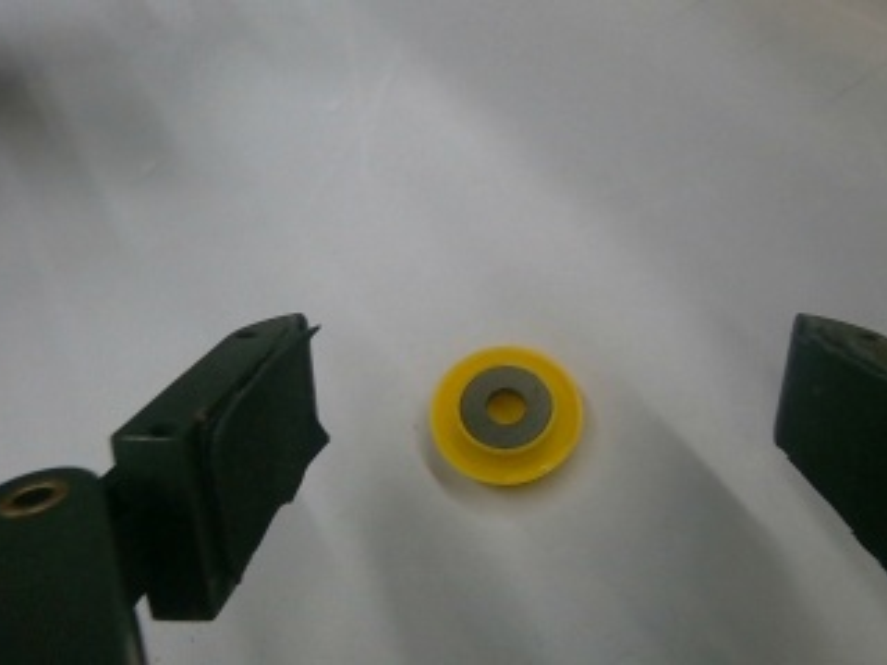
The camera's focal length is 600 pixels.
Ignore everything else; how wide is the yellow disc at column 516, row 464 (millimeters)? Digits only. 29
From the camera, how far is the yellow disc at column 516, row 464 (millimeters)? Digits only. 111
